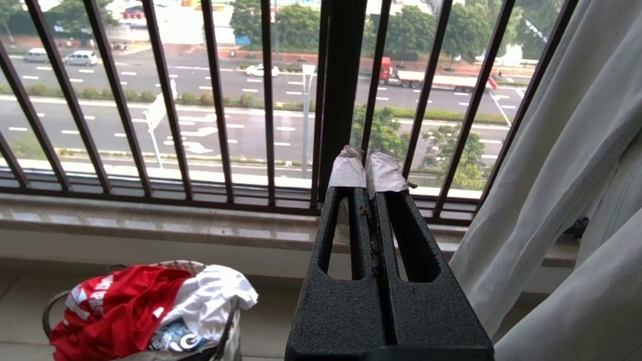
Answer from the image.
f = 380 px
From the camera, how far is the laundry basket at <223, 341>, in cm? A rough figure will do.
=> ~78cm.
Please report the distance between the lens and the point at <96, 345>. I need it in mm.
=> ~732mm.
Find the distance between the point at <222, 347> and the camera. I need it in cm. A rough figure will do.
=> ~78cm.
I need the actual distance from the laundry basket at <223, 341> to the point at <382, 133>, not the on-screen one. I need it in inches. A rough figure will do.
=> ~27in.
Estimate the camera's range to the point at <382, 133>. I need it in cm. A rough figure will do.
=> ~113cm.
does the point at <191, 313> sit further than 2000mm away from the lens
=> No.
